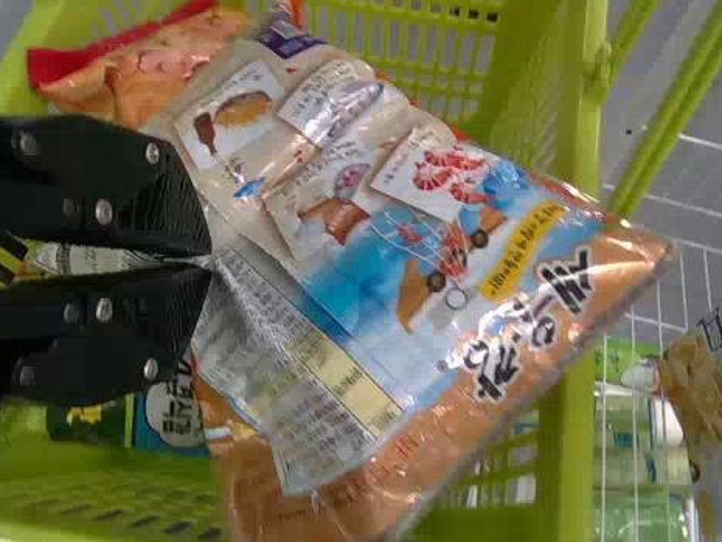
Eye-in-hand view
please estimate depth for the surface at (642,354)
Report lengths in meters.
0.709m.
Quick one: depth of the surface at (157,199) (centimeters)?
15.4cm.
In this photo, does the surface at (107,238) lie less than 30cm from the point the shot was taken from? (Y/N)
Y.
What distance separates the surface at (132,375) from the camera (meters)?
0.144m.
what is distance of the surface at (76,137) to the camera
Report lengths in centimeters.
12.8cm.
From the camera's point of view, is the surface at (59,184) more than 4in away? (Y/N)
Y.
